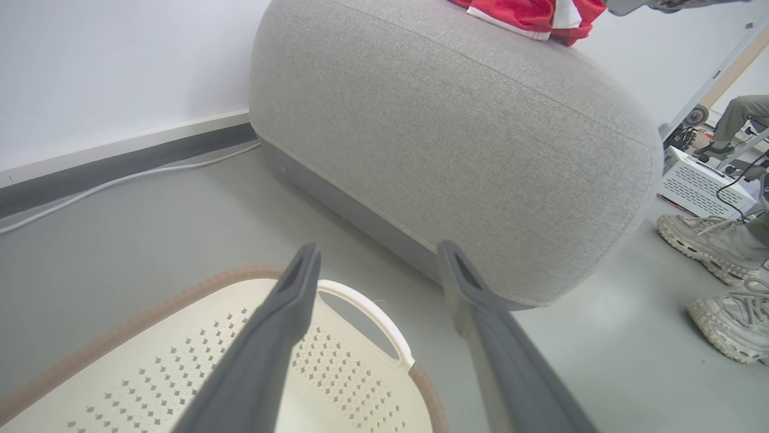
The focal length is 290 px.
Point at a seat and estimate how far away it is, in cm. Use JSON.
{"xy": [456, 120], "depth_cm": 30.9}
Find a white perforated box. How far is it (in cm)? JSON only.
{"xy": [702, 186], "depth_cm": 104.9}
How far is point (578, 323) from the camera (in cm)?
54.4
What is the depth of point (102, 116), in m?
0.416
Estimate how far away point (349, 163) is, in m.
0.398
